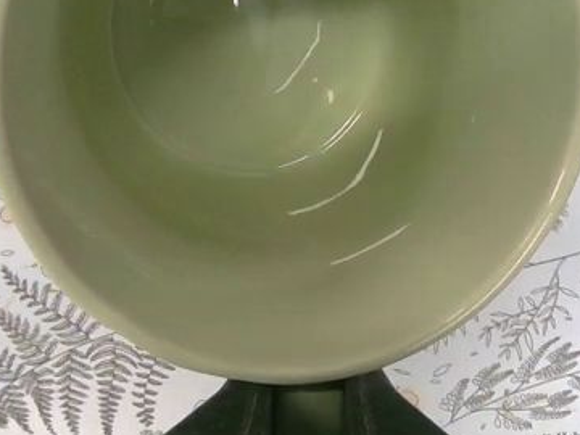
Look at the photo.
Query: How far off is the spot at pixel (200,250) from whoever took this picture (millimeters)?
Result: approx. 126 mm
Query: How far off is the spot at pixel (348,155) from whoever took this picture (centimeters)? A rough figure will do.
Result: approx. 15 cm
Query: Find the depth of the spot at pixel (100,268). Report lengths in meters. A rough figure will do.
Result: approx. 0.10 m
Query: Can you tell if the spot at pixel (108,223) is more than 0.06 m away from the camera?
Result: yep
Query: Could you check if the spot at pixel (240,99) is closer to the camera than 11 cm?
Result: nope
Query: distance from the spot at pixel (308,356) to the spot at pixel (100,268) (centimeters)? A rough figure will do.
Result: approx. 4 cm
